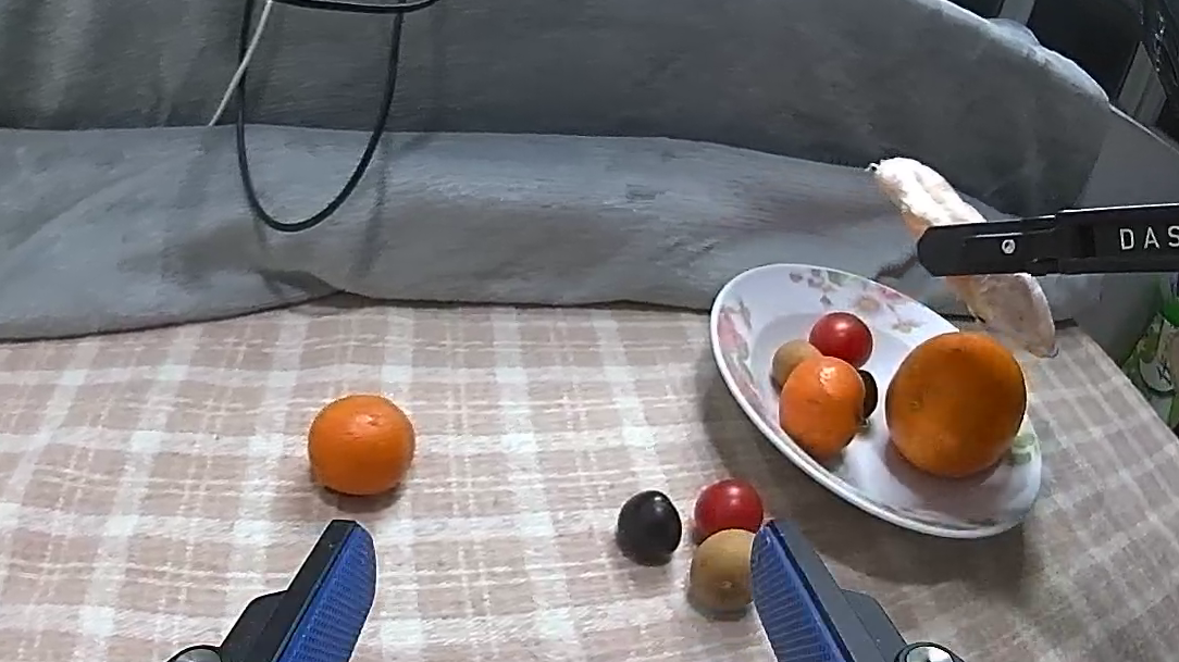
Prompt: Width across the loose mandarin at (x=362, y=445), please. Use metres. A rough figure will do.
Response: ~0.04 m

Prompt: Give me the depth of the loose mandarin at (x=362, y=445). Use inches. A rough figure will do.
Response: ~8 in

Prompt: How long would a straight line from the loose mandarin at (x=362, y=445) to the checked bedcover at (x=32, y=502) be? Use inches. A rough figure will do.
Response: ~5 in

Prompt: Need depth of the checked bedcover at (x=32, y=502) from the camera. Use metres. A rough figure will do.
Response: ~0.18 m

